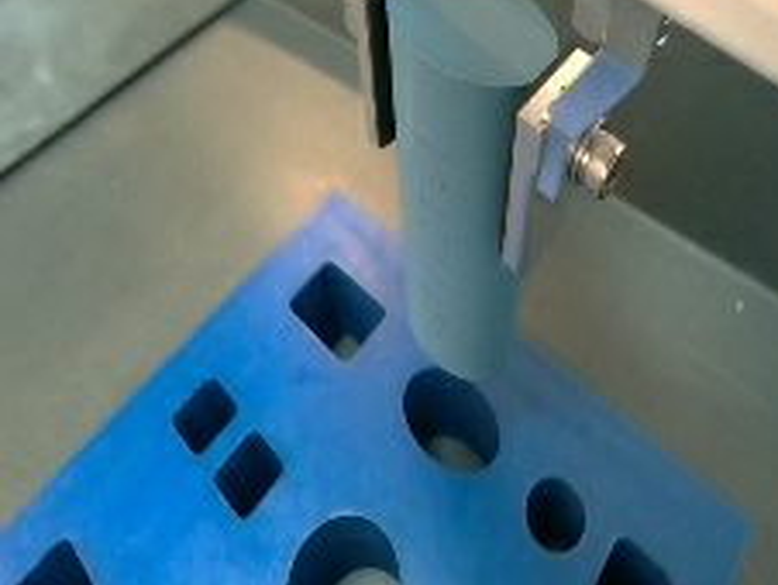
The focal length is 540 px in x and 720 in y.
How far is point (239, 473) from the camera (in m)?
0.235
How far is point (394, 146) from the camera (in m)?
0.388
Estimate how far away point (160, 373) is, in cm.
24.9
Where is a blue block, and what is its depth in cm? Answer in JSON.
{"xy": [566, 569], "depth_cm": 19.5}
